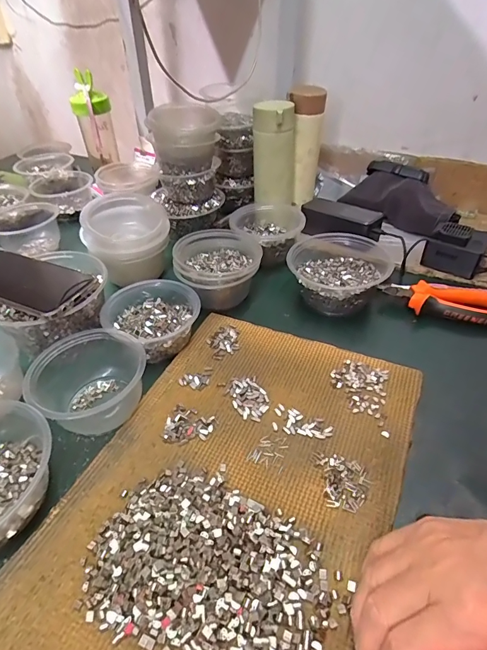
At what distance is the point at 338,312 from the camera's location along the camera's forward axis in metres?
0.517

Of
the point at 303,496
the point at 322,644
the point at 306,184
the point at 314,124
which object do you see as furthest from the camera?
the point at 306,184

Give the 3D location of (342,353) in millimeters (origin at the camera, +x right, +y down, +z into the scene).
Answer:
(116, 33, 457)

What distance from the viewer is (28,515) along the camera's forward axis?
12.63 inches

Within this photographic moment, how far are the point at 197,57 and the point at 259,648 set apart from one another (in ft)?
3.067

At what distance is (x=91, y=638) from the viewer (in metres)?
0.268

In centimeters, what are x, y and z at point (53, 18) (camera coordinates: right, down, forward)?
(-43.6, -70.2, 89.9)

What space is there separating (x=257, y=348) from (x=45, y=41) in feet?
3.199

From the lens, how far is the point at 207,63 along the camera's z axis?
2.611ft

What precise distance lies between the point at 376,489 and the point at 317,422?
0.080m

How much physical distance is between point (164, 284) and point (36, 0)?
86.5cm

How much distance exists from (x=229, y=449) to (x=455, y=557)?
7.95 inches

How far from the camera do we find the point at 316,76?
97.7 cm

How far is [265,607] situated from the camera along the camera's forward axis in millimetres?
273

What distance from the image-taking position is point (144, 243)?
0.550m

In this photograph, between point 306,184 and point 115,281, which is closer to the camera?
point 115,281

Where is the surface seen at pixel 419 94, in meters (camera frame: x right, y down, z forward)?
(0.377, -0.493, 0.839)

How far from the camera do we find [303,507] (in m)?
0.329

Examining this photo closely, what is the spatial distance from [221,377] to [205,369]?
0.92 inches

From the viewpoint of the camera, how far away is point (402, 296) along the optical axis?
0.525 meters

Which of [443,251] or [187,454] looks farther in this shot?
[443,251]

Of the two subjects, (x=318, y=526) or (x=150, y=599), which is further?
(x=318, y=526)

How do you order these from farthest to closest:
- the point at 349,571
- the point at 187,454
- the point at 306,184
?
the point at 306,184 > the point at 187,454 > the point at 349,571
